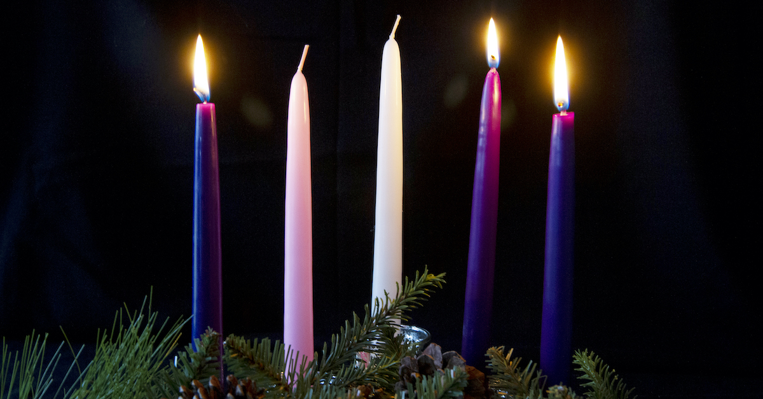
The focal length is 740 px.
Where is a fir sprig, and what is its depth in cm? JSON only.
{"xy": [370, 330], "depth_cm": 50.8}
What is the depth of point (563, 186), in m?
0.515
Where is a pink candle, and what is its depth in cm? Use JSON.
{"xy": [297, 221], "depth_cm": 57.0}
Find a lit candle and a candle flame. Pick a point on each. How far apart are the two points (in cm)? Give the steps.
Lit candle: pixel (482, 217), depth ≈ 53.6 cm
Candle flame: pixel (561, 79), depth ≈ 56.7 cm
Offset in the image plane ≈ 12.2 cm
Depth offset = 56.7 - 53.6 = 3.1 cm
Straight-line distance = √(offset in the image plane² + depth offset²) = √(12.2² + 3.1²) = 12.6 cm
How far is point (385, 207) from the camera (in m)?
0.597
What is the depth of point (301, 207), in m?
0.571
